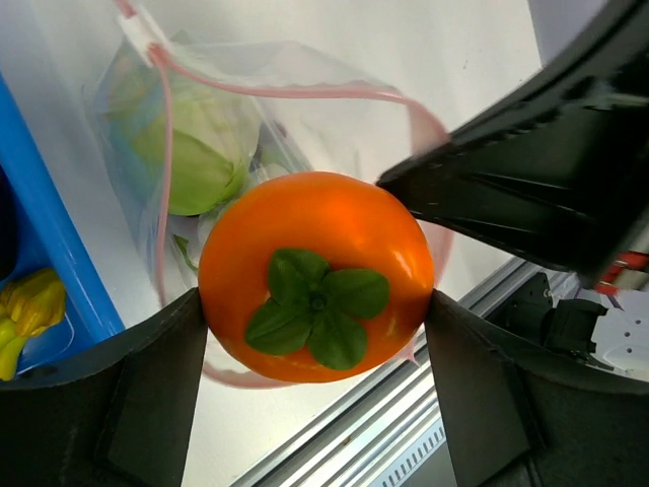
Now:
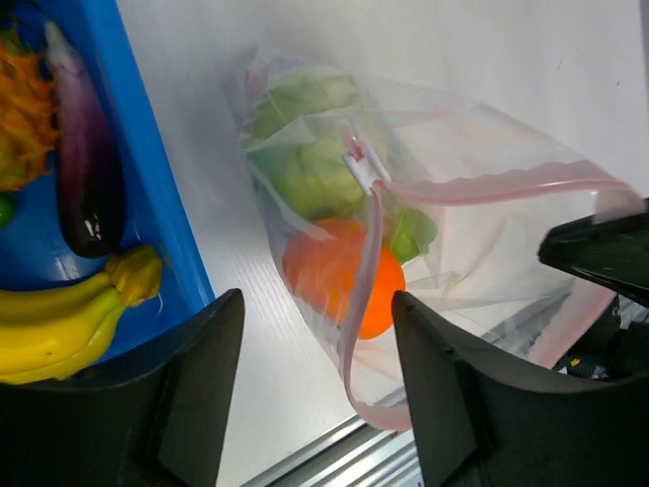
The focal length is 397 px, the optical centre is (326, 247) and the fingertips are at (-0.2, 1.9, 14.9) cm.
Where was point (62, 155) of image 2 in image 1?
out of view
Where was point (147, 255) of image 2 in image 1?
[47, 278]
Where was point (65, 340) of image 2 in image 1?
out of view
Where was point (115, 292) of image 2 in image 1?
[9, 323]
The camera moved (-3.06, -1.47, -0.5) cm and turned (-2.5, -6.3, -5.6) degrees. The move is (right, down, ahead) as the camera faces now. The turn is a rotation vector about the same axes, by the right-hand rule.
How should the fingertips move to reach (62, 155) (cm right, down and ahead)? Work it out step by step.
Same point in image 1: out of view, so can't triangulate
Depth by eye ≈ 27.8 cm
Right of the camera ≈ -18.7 cm
Down from the camera ≈ -6.5 cm
Offset = (right, down, depth) - fingertips = (-18.7, -6.5, 27.8) - (-0.2, 1.9, 14.9) = (-18.5, -8.4, 12.9) cm
Between the fingers? no
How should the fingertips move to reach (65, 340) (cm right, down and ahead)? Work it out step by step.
Same point in image 1: out of view, so can't triangulate
Depth by eye ≈ 27.5 cm
Right of the camera ≈ -18.3 cm
Down from the camera ≈ 6.6 cm
Offset = (right, down, depth) - fingertips = (-18.3, 6.6, 27.5) - (-0.2, 1.9, 14.9) = (-18.1, 4.7, 12.6) cm
Between the fingers? no
